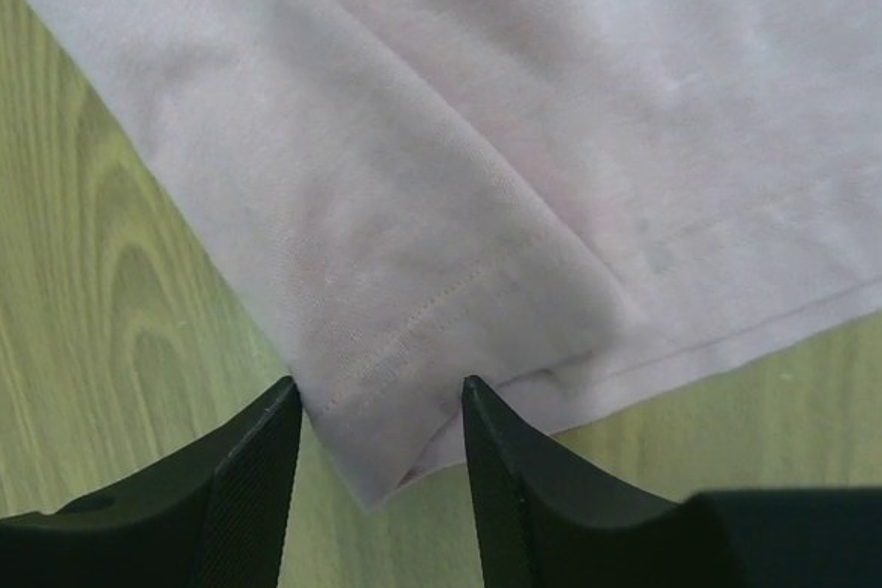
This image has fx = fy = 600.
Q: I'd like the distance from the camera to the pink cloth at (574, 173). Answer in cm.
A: 13.2
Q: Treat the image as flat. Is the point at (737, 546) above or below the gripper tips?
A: below
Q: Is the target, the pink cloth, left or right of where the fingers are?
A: right
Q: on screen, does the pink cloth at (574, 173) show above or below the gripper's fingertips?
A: above
